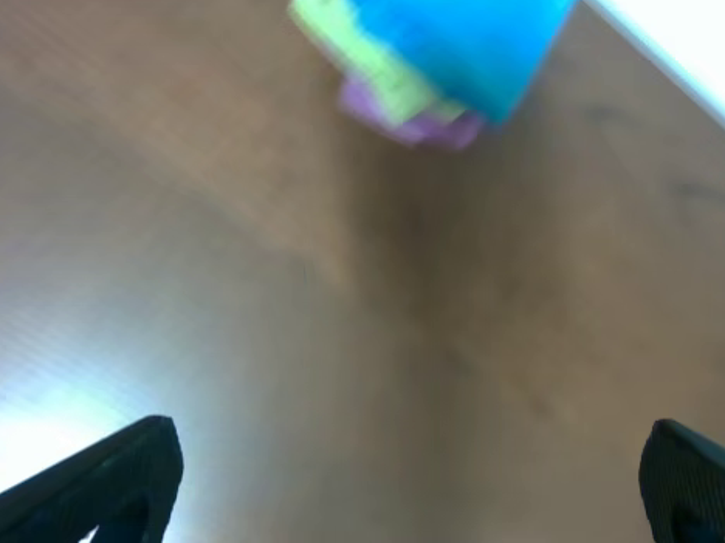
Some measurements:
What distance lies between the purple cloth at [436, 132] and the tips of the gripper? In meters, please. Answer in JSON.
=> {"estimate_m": 0.298}
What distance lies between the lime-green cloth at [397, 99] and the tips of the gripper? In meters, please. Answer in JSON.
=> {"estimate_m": 0.278}
